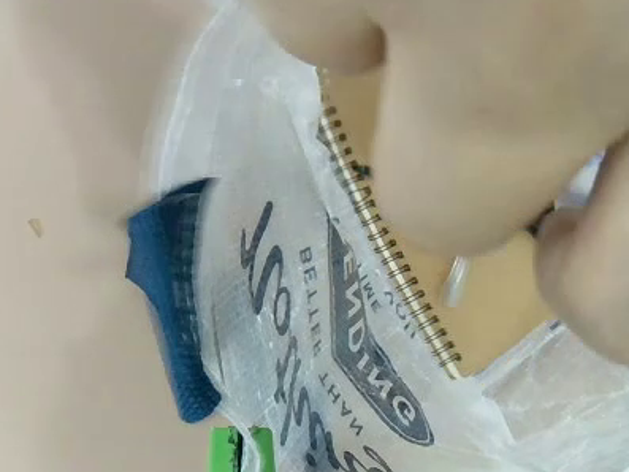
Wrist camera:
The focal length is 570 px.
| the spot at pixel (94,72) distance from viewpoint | 34.3 cm |
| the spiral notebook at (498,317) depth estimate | 19.6 cm |
